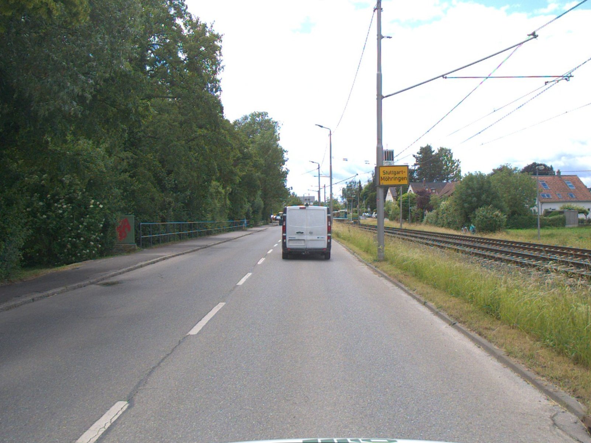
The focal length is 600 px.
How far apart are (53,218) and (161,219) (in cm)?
1129

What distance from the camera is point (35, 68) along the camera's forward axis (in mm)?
12398

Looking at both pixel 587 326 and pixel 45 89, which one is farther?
pixel 45 89

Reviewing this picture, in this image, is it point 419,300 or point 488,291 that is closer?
point 488,291

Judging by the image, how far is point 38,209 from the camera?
24.3 metres

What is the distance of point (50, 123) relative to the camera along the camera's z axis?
1494cm

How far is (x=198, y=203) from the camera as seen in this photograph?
143 feet

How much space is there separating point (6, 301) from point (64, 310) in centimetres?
156

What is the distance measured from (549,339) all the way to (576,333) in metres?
0.54

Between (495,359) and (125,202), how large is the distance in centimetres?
2372

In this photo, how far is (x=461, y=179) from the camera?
2933 inches

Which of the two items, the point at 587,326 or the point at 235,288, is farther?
the point at 235,288

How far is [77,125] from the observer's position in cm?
1737

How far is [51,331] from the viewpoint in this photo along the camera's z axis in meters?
8.60

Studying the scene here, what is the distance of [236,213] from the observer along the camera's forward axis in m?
75.0

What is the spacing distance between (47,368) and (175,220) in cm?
3408

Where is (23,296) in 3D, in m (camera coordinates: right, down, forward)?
(-5.39, 1.41, 12.09)

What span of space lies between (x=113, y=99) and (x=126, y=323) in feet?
33.0

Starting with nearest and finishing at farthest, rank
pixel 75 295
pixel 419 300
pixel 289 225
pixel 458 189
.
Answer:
pixel 419 300 → pixel 75 295 → pixel 289 225 → pixel 458 189

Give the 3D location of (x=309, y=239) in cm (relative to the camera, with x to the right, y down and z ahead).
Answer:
(51, 63, 2133)

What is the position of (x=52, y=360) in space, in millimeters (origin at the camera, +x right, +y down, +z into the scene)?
(-2703, 1472, 6770)

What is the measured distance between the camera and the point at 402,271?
15647mm

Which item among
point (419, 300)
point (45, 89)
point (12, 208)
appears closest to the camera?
point (419, 300)
